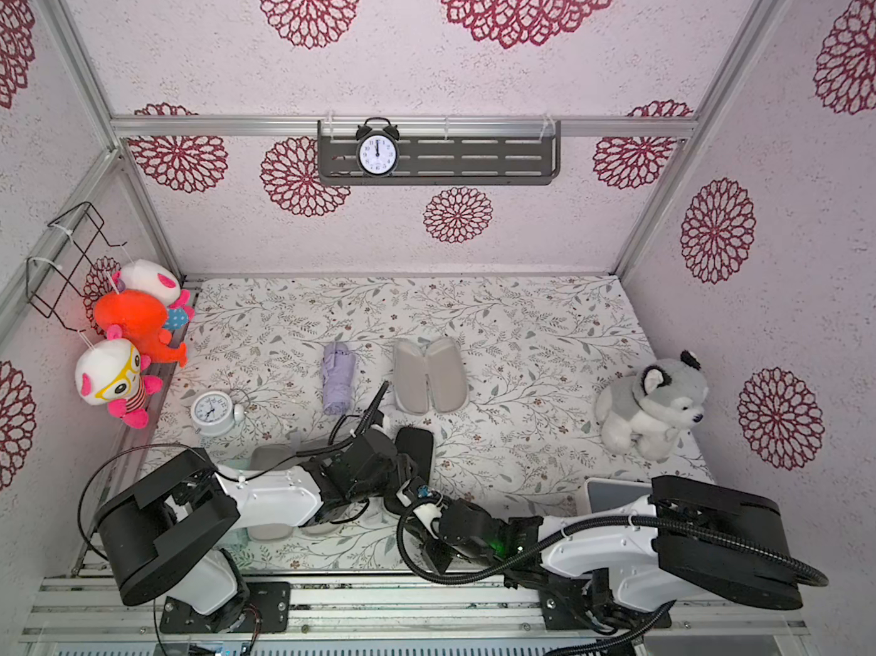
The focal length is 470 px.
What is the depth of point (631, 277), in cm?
124.9
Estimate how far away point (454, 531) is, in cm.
64.1
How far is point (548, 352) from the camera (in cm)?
109.4
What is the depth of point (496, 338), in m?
1.114
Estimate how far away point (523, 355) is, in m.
1.083
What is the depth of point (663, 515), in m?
0.486
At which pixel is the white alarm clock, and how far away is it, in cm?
(213, 412), 94.6 cm
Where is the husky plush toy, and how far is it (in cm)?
(641, 414), 85.8 cm
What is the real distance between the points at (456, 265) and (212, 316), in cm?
65.1
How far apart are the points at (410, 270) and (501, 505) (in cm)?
64.7
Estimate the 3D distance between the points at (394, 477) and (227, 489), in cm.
35.6
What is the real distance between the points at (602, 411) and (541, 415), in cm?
12.1
